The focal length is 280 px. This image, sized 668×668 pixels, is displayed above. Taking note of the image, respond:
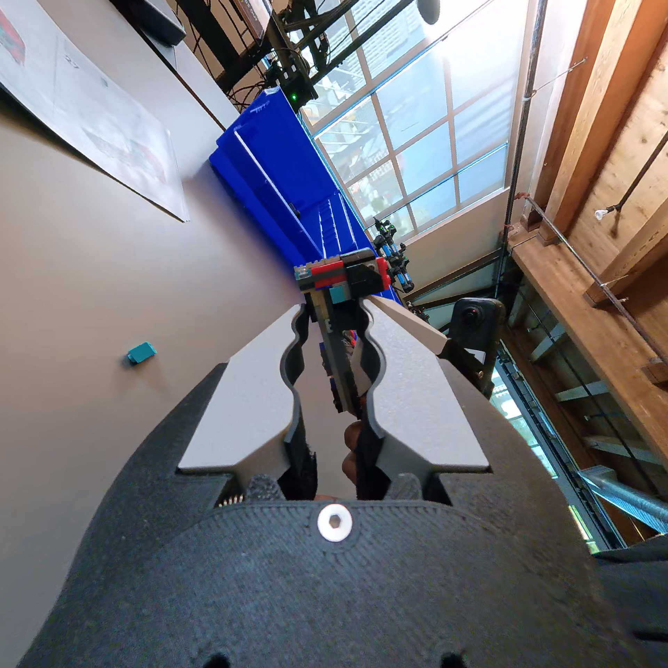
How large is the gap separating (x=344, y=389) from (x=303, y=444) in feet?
0.236

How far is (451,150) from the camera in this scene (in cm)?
337.7

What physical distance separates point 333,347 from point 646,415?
5.245 metres

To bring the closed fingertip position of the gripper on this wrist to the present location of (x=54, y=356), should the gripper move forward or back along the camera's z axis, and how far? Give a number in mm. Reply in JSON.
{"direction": "back", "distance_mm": 28}

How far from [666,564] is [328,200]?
65.9cm

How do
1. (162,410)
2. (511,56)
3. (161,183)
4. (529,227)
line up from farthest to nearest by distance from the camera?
(529,227), (511,56), (161,183), (162,410)

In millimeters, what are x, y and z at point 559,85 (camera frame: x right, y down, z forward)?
(2269, -2499, 2814)

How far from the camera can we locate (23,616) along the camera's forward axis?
0.289 ft

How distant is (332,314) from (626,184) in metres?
4.590

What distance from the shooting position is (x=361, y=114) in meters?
2.743

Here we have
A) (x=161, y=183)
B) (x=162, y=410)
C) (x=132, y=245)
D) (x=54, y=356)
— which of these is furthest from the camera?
(x=161, y=183)

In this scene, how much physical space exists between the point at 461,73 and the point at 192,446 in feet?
12.508

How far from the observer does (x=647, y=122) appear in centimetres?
256.4

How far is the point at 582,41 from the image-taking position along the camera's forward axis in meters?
2.460

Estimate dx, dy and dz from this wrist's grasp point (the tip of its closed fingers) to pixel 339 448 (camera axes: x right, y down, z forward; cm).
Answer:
(0.6, 14.7, 16.8)

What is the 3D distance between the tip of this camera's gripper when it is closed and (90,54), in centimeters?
31.7

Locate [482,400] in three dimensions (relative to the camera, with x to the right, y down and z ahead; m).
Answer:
(0.042, 0.019, 0.079)

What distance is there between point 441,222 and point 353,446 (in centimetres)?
486.4

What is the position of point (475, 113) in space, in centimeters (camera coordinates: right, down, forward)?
(153.5, -239.0, 303.4)

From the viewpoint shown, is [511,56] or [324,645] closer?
[324,645]

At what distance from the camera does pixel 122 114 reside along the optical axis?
241 mm

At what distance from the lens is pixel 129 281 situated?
0.175 metres

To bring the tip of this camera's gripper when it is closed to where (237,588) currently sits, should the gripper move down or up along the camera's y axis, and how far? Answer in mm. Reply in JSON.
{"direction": "down", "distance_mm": 55}

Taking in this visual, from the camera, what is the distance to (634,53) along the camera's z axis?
2.232m

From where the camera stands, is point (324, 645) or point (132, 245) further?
point (132, 245)

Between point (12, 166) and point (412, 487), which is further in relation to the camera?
point (12, 166)

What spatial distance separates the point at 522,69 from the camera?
271.7 centimetres
